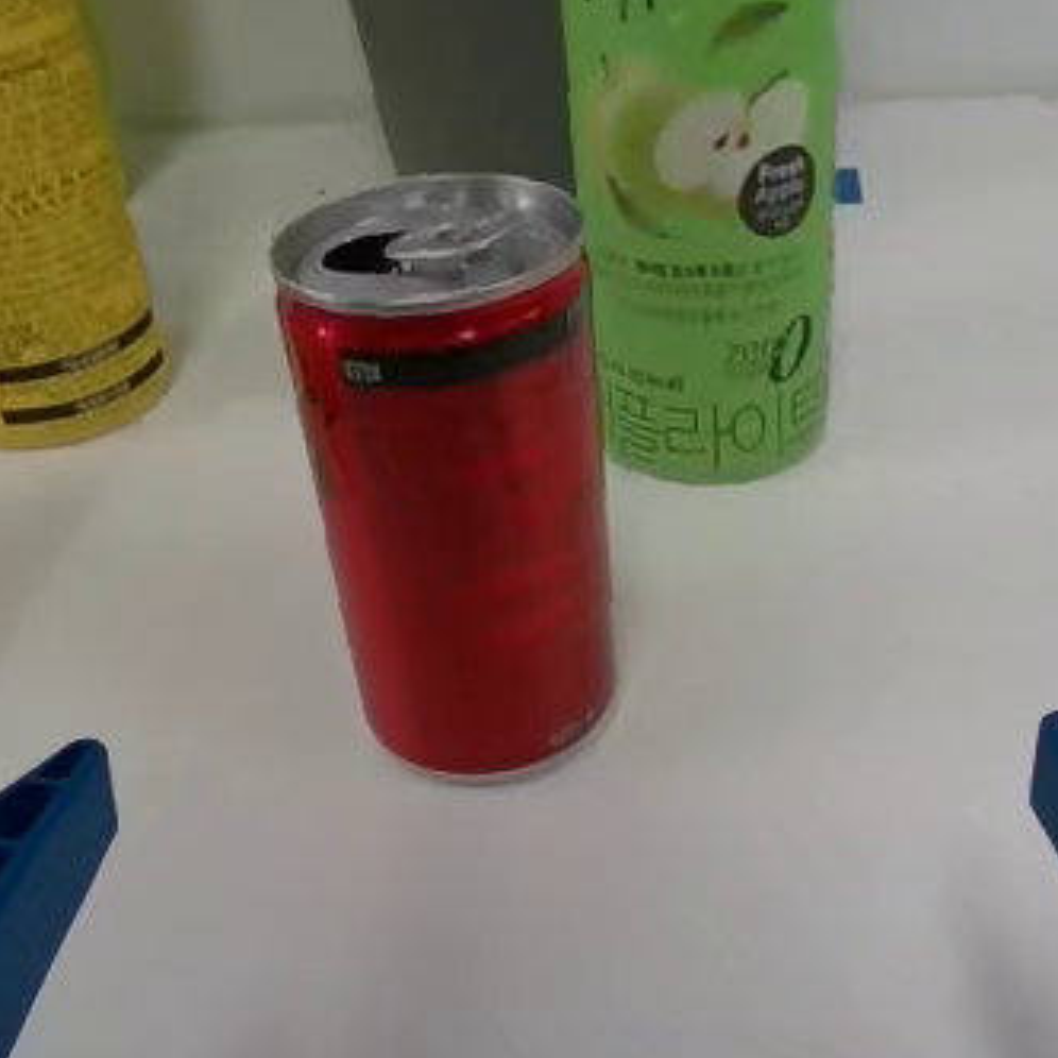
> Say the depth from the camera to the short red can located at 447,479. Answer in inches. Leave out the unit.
7.9
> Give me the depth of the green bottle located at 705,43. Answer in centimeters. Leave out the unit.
26.0
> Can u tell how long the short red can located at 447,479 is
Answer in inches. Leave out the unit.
4.4
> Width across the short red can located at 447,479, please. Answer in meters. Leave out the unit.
0.049
